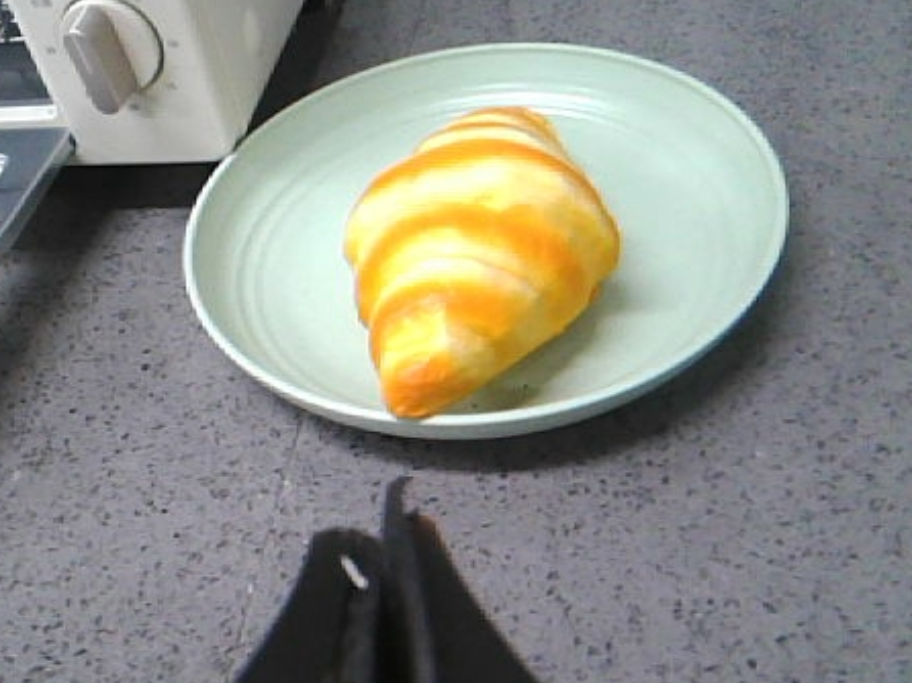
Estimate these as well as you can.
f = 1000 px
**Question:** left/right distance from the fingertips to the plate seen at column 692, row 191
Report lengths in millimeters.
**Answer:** That's 110 mm right.

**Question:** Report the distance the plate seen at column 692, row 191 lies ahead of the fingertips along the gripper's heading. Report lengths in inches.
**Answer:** 9.6 in ahead.

